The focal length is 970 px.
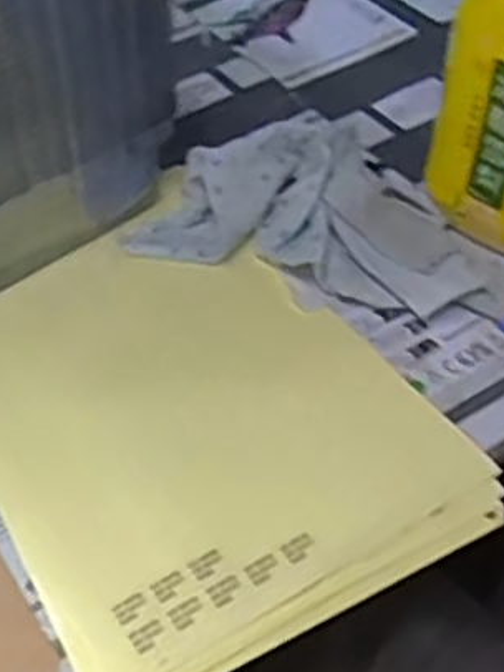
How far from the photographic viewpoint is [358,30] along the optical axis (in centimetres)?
74.3

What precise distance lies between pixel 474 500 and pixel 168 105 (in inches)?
11.05

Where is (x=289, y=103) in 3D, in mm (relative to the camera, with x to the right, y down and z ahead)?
(25, -162, 687)

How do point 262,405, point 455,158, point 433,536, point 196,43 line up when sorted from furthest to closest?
point 196,43 > point 455,158 > point 262,405 > point 433,536

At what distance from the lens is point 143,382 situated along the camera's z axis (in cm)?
51.4

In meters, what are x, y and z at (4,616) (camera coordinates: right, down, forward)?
(-0.110, 0.125, 0.422)

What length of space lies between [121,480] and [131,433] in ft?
0.096

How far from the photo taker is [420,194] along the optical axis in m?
0.607

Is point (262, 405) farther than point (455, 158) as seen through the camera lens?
No

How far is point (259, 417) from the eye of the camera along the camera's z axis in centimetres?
50.1

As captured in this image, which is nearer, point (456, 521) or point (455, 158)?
point (456, 521)

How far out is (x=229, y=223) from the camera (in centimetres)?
57.1

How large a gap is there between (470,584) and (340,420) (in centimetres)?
63.5

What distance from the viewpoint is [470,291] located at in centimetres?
55.1

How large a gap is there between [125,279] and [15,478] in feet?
0.468

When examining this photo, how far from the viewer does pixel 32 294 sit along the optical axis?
1.800ft

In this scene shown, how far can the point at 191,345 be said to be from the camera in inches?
20.94

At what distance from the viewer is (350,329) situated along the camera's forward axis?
0.541m

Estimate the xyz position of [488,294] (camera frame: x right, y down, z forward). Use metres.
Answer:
(0.129, -0.023, 0.558)

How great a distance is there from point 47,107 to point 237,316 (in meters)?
0.155

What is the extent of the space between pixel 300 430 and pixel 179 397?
2.61 inches

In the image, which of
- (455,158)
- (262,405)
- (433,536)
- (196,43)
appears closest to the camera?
(433,536)

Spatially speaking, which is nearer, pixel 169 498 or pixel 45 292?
pixel 169 498
